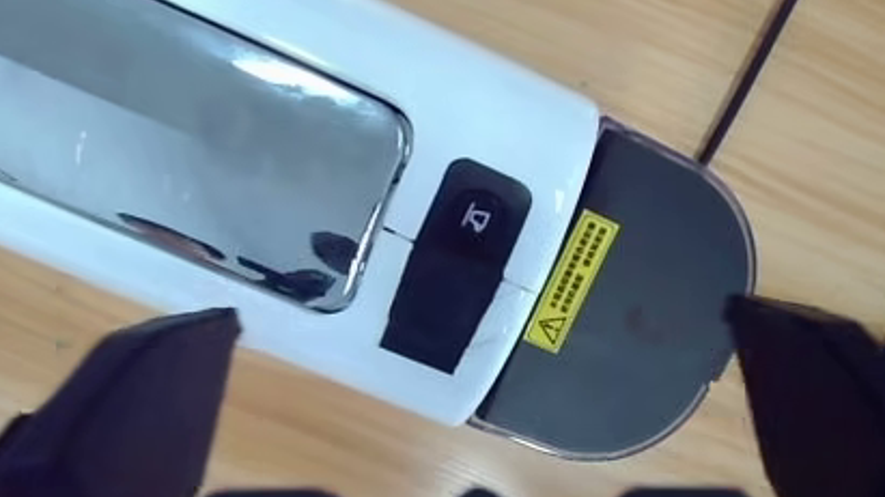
| the black button @ <453, 259> width | 0.021 metres |
| the black button @ <453, 259> max extent | 0.048 metres |
| the black button @ <453, 259> depth | 0.143 metres |
